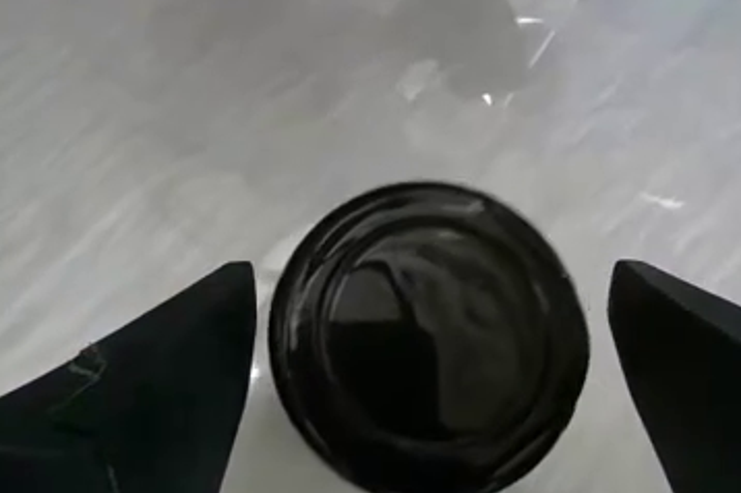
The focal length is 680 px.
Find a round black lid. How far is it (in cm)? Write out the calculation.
Location: (427, 324)
Opposite edges: (313, 228), (541, 457)
Apparent span = sqrt((541 - 313)**2 + (457 - 228)**2) = 323 px
True span ~ 4.4 cm
Distance = focal length * true span / apparent span = 680 * 4.4 / 323 = 9.3 cm
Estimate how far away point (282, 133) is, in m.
0.22
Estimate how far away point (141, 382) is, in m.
0.07
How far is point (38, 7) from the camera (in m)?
0.22
